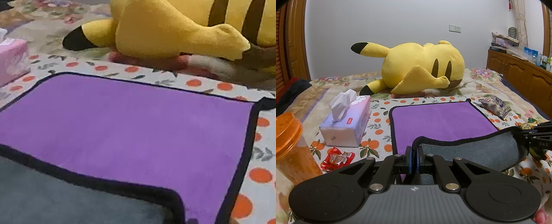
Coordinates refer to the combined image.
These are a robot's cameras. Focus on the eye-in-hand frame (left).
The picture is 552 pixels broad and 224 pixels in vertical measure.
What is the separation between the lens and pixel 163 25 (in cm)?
45.2

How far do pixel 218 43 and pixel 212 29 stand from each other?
0.076ft

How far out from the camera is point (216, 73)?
51.6 cm

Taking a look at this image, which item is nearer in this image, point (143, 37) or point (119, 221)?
point (119, 221)

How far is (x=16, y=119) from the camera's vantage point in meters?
0.357

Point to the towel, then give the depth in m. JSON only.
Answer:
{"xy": [128, 132], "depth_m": 0.321}

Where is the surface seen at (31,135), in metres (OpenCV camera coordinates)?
(-0.113, 0.022, 0.326)

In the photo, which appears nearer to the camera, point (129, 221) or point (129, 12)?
point (129, 221)

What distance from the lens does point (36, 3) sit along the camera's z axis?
964 millimetres

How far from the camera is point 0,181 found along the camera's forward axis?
0.190 meters

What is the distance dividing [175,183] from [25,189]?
0.122m

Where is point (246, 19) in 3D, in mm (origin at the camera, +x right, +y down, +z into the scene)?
(160, -145, 452)

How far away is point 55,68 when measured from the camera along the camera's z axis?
50.6 centimetres

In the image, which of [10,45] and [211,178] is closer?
[211,178]

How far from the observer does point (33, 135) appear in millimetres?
325

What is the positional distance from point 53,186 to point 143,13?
33.2 cm

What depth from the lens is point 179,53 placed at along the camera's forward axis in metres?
0.512

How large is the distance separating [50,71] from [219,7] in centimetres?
28.5
